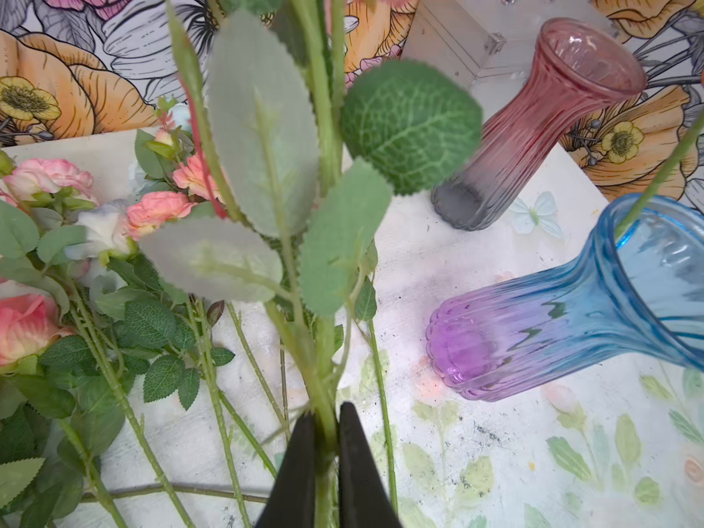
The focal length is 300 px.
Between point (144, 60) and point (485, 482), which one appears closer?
point (485, 482)

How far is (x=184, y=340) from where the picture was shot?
0.907 feet

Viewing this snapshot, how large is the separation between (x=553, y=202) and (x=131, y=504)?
0.650m

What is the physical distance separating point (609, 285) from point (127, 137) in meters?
0.520

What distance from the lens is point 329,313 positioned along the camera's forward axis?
0.084 metres

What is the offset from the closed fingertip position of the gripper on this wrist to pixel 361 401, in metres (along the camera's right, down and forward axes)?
(0.015, 0.086, 0.218)

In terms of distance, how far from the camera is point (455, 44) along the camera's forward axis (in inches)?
16.21

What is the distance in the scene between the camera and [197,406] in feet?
0.916

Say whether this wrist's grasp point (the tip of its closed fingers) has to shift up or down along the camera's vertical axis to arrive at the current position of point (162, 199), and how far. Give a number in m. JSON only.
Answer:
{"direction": "up", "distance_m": 0.106}

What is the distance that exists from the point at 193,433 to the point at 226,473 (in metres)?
0.045

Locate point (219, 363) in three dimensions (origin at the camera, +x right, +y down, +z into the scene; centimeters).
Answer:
(-13.2, 9.2, 28.7)

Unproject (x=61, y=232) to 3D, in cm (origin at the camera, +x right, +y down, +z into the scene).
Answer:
(-27.4, -2.8, 25.8)

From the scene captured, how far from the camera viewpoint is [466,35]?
0.395m

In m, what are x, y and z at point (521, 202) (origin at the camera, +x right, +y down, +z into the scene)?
(0.272, -0.094, 0.498)

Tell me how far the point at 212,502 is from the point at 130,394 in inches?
4.71

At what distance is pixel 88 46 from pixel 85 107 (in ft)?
0.258

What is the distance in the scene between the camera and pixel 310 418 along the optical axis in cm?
8.7

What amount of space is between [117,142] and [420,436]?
501 millimetres

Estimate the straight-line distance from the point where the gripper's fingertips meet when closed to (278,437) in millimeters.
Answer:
226

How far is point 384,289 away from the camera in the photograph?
0.376 metres

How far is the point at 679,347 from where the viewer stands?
0.155 meters

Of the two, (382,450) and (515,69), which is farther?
(515,69)

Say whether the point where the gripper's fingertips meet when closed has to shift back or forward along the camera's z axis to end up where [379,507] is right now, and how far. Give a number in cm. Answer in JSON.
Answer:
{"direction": "back", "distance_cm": 3.5}

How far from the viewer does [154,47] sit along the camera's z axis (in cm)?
33.7

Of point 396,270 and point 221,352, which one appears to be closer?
point 221,352
